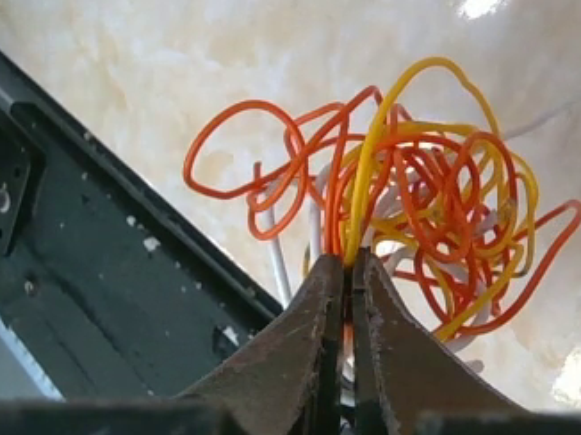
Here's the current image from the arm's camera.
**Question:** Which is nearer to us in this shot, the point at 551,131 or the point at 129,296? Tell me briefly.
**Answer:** The point at 551,131, I think.

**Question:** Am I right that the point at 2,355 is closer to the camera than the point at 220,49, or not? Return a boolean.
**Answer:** false

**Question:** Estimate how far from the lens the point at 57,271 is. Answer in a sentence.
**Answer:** It's 395 mm away.

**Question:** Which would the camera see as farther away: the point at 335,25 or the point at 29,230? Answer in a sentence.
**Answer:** The point at 29,230 is the farther one.

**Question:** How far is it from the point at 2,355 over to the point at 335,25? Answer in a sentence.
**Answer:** It comes to 304 mm.

